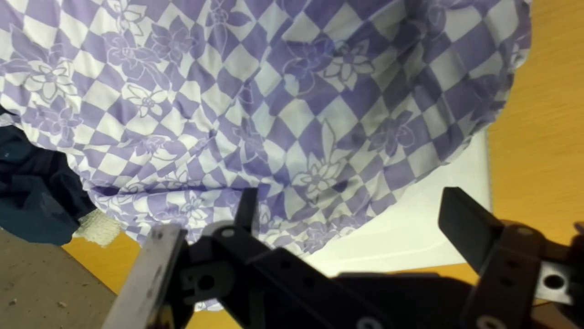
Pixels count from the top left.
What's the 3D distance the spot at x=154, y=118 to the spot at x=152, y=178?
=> 4.4 centimeters.
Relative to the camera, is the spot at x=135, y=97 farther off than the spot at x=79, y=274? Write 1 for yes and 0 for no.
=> 0
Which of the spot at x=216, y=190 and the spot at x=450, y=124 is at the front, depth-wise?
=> The spot at x=450, y=124.
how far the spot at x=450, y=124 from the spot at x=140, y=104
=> 17.6 centimeters.
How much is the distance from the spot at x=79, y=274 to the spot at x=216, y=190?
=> 56.4 centimeters.
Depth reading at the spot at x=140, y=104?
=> 20.6 centimeters.
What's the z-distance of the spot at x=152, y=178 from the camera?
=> 22.7 centimeters.
